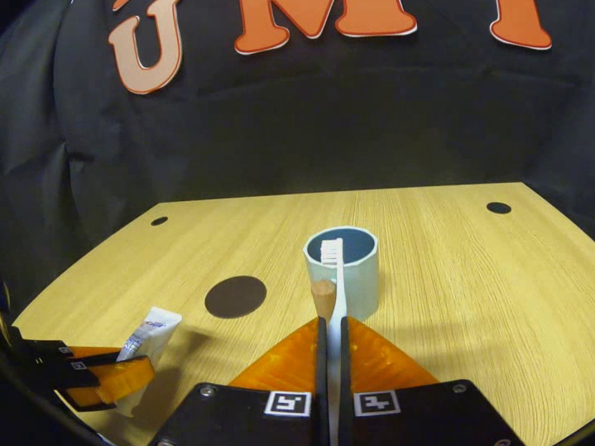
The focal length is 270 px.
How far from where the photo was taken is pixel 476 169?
1.535 ft

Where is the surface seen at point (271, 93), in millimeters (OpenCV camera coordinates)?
(-59, -293, 475)

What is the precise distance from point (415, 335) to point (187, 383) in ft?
0.796

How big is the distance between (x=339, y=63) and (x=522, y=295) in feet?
1.654

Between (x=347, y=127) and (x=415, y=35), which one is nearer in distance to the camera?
(x=415, y=35)

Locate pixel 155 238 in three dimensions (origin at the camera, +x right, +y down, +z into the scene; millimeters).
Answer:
(-325, 45, 549)

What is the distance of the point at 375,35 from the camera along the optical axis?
0.341m

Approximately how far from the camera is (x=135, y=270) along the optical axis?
1.451 feet

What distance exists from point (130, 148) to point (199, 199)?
29.4cm

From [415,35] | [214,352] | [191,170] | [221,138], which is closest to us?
[214,352]

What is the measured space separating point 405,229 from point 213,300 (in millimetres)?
316

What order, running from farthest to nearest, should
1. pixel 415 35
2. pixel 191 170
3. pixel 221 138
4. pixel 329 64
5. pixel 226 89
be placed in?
pixel 191 170
pixel 221 138
pixel 226 89
pixel 329 64
pixel 415 35

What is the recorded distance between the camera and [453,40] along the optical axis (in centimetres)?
29.9

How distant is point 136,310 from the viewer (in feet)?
1.095

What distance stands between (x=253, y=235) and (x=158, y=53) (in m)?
0.546

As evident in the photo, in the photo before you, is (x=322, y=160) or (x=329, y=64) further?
(x=322, y=160)

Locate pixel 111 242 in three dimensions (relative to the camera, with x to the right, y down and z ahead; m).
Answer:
(-0.505, 0.066, 0.587)

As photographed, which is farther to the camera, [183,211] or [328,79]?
[183,211]

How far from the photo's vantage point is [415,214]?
0.441 metres

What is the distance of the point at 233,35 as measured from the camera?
39.4 centimetres

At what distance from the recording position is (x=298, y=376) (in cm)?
9.0

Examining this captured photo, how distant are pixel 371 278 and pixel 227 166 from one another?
50.9 centimetres

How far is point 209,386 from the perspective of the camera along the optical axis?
0.240 feet
